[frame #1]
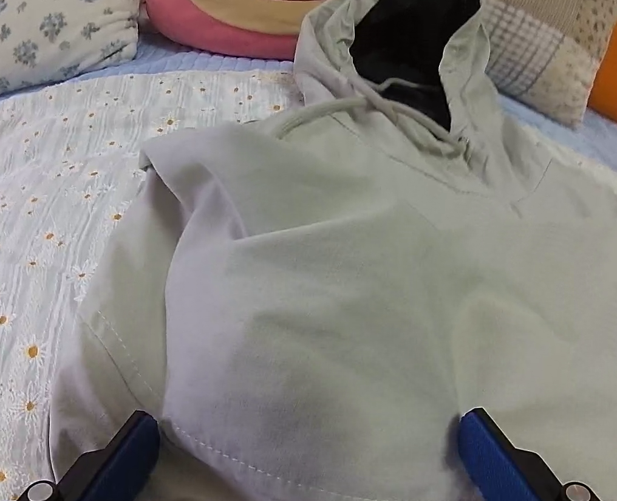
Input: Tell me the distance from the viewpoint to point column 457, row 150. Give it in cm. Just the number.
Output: 25.8
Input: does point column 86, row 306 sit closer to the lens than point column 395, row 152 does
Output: Yes
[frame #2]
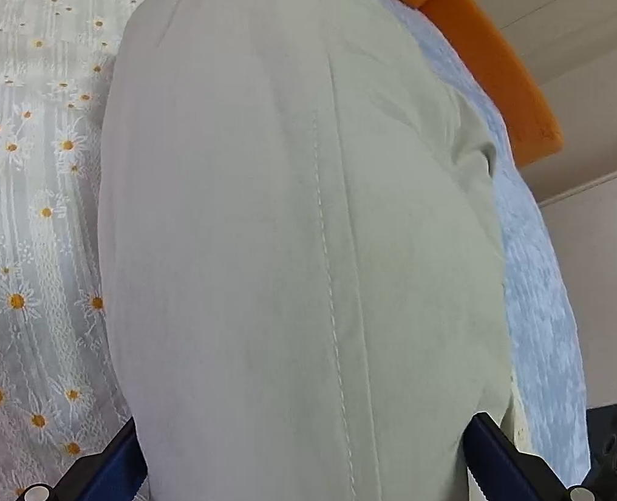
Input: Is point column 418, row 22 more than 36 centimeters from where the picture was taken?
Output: Yes
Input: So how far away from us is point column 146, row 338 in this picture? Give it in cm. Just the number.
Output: 8.3
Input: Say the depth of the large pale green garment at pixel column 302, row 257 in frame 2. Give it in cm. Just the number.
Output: 8.4
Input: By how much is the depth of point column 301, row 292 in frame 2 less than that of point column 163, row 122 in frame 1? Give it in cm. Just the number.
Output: 19.7
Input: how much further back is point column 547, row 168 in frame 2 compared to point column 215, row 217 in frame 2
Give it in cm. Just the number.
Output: 158.4
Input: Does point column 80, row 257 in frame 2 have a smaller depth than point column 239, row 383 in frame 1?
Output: No
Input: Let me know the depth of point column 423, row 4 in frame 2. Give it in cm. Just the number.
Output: 71.4
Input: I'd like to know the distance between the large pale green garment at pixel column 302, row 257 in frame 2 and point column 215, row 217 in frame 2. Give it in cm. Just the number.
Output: 2.2
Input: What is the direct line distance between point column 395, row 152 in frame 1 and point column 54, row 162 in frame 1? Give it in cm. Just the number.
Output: 24.6
